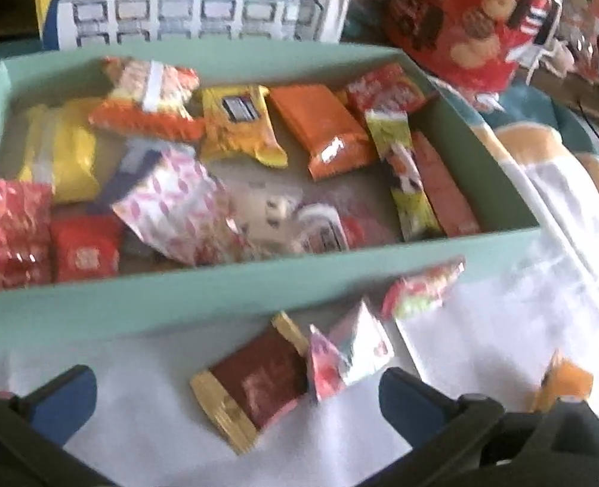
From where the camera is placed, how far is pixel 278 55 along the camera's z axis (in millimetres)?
379

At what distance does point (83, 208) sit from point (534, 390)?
33.7 centimetres

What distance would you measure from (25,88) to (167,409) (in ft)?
0.955

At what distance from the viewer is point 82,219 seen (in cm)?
25.4

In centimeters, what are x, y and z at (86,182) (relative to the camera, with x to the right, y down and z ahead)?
(-14.4, -4.3, 27.7)

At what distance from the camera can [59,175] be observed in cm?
26.9

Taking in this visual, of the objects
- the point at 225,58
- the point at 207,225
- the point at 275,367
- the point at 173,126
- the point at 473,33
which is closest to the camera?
the point at 275,367

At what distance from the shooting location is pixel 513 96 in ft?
1.806

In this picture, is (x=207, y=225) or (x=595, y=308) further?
(x=595, y=308)

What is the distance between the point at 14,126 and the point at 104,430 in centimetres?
26.4

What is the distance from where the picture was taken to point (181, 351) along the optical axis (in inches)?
9.28

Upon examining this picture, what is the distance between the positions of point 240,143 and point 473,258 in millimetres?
184

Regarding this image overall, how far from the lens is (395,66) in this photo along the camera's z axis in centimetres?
41.3

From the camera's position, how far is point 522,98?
552 millimetres

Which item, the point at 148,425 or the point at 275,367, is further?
the point at 275,367

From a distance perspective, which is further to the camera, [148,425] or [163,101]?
[163,101]

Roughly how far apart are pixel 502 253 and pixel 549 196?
186 mm

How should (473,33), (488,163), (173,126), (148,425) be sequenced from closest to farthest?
(148,425) → (173,126) → (488,163) → (473,33)

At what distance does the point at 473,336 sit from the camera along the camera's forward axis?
0.290m

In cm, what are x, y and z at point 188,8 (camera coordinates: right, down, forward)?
(-10.0, -22.9, 37.8)

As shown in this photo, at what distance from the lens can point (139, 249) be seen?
261 mm

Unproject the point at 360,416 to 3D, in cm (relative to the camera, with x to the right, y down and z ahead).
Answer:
(3.6, 9.7, 23.7)

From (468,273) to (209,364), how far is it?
18.7 centimetres
